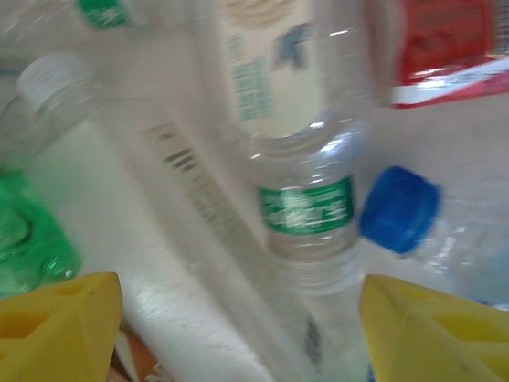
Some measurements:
* **the white cap at [58, 70] span across:** 1.7 centimeters
* **the red pack at [462, 0] to the green bottle at [7, 249] straight line:** 19.7 centimeters
* **length (the white cap at [58, 70]):** 3.0 centimeters
* **the white cap at [58, 70] camera distance:** 15.5 centimeters
